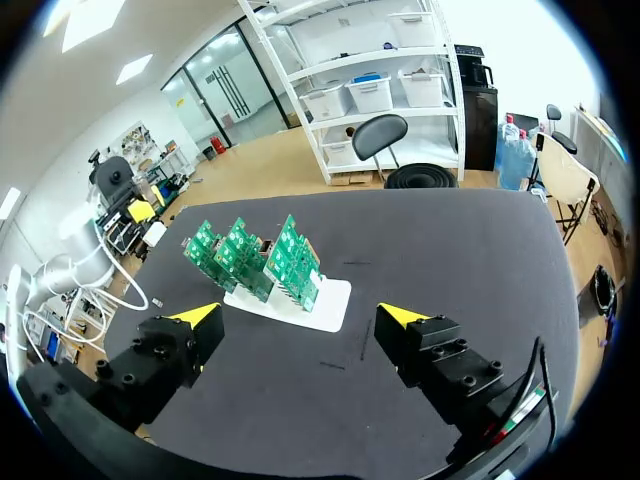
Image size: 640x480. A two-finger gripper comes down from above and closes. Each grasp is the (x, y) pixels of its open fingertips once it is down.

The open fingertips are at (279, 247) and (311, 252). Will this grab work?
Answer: Yes

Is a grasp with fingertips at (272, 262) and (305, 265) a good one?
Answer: Yes

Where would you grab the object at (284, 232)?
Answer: [[266, 290], [312, 227]]

